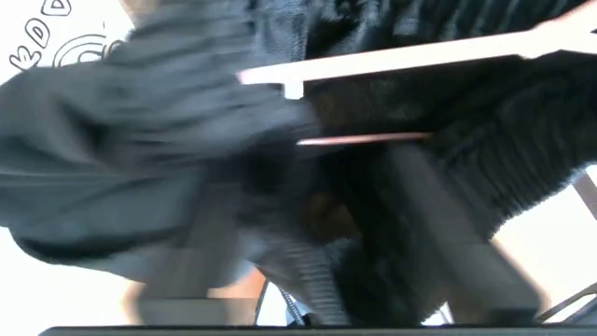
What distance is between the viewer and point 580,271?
1.241 metres

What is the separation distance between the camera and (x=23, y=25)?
329 mm

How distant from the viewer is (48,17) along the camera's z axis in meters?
0.349

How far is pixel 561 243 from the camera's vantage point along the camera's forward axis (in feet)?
4.143

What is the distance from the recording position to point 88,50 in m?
0.418

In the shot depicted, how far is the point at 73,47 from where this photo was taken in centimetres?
39.5
